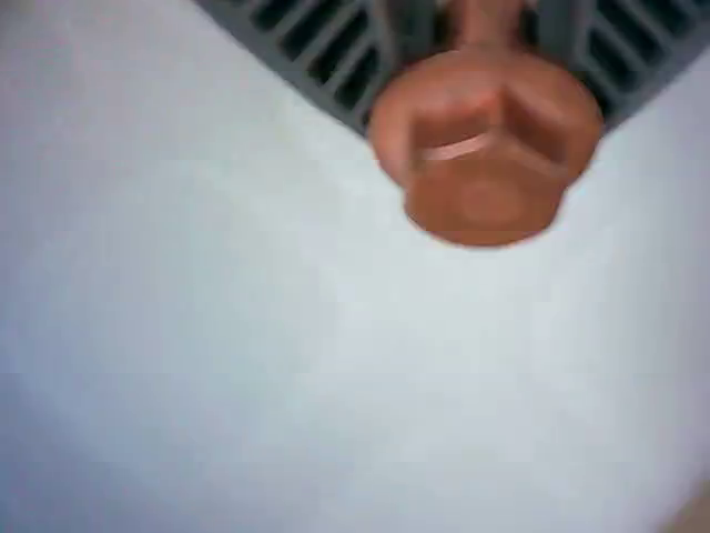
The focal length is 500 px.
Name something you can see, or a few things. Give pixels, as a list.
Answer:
- bolt (482, 156)

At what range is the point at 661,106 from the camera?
179 mm
